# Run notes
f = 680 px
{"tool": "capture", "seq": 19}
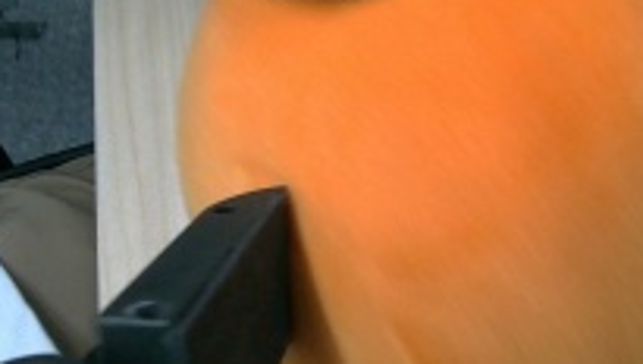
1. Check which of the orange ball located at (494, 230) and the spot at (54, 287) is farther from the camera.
the spot at (54, 287)
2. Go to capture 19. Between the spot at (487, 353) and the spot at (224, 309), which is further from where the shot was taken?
the spot at (487, 353)
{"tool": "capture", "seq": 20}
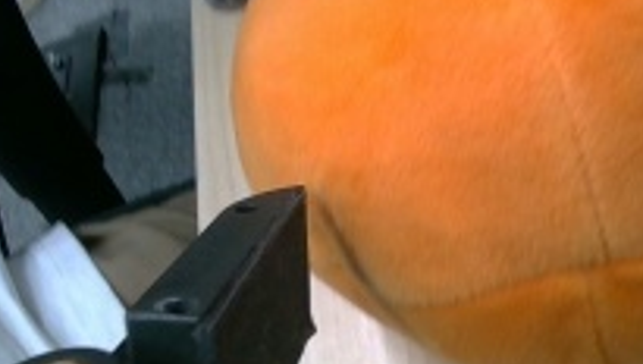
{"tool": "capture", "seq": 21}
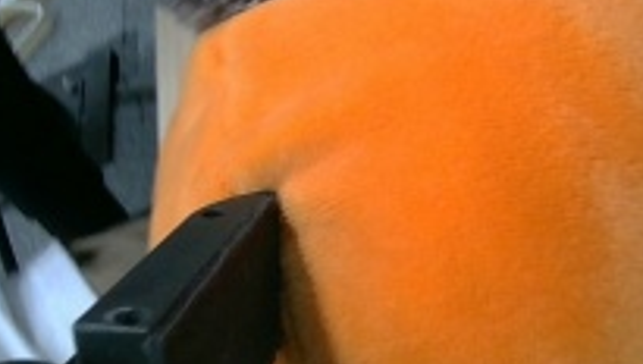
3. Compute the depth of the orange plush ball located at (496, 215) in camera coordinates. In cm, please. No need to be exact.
8 centimetres
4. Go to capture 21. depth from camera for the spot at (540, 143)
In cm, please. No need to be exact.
8 centimetres
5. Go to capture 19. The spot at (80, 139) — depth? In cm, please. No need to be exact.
120 centimetres
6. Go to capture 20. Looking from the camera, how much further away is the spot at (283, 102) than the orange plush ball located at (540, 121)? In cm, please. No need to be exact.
3 centimetres
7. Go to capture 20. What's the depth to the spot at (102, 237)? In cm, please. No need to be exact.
37 centimetres
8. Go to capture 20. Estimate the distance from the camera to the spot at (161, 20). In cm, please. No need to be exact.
150 centimetres
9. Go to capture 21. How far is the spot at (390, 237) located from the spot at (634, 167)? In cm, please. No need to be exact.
3 centimetres
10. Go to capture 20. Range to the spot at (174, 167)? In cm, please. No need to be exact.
125 centimetres
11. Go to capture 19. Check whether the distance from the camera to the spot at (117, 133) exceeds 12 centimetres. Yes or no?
yes
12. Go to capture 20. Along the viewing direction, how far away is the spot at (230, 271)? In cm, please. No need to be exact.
8 centimetres
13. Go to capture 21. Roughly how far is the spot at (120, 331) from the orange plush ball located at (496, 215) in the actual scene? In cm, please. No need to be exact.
4 centimetres
